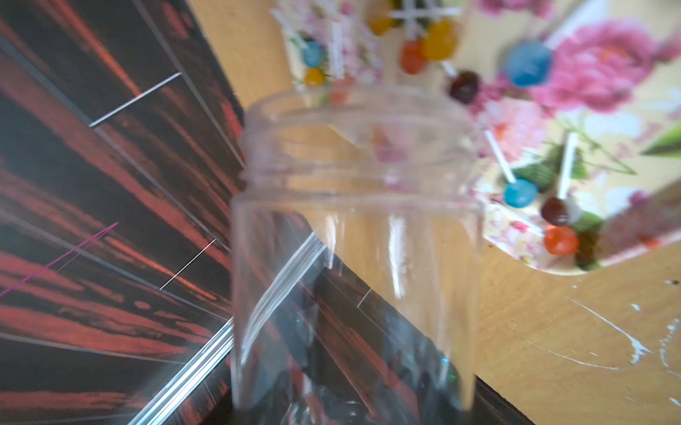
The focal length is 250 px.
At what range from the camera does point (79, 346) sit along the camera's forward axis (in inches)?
13.88

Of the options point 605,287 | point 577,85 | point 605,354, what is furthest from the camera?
point 605,354

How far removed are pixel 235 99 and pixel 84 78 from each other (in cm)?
15.1

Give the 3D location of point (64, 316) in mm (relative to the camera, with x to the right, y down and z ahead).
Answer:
(-353, 125, 323)

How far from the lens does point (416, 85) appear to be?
0.13m

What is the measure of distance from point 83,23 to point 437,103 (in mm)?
320

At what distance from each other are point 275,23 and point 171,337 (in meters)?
0.52

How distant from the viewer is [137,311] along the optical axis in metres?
0.39

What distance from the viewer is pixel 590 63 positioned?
0.08 m

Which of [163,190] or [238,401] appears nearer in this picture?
[238,401]

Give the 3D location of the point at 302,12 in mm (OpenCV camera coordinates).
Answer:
(-22, -110, 145)

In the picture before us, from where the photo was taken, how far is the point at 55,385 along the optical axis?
1.159 ft

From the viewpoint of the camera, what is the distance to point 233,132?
0.37 meters

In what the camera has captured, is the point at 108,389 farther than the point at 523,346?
Yes

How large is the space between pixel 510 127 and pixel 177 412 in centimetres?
68.9

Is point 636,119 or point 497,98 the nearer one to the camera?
point 636,119

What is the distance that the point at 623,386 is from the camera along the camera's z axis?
173 mm

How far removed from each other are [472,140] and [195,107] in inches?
13.28

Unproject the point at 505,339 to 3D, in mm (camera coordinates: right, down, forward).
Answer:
(169, 122, 247)

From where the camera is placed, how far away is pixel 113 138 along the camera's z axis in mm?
278

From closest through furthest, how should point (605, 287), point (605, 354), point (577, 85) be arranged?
point (577, 85), point (605, 287), point (605, 354)

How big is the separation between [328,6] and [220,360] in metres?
0.67

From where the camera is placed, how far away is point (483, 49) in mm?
96
